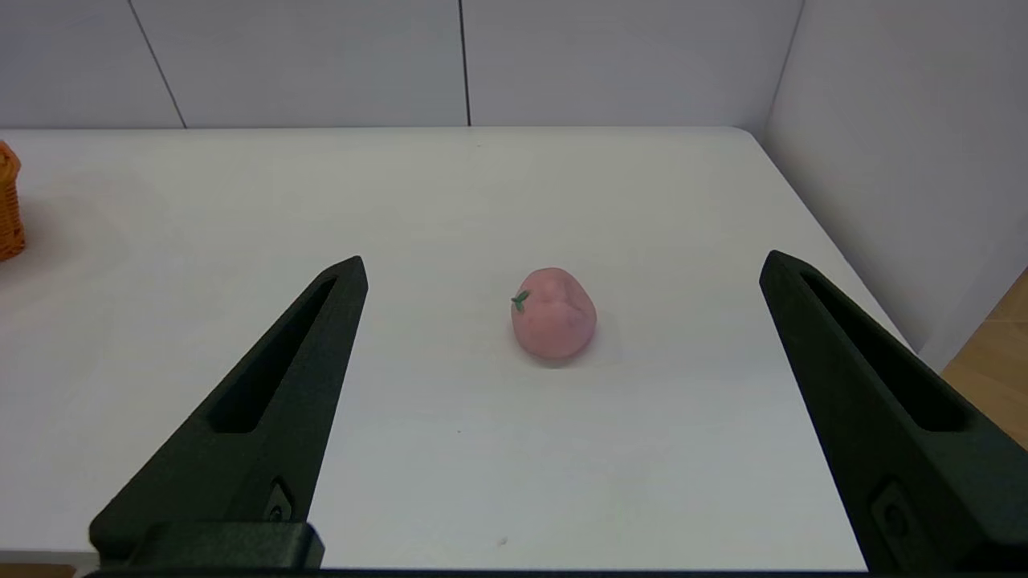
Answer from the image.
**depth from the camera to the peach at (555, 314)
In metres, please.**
0.440 metres.

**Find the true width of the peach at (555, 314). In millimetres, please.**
Looks like 76 millimetres.

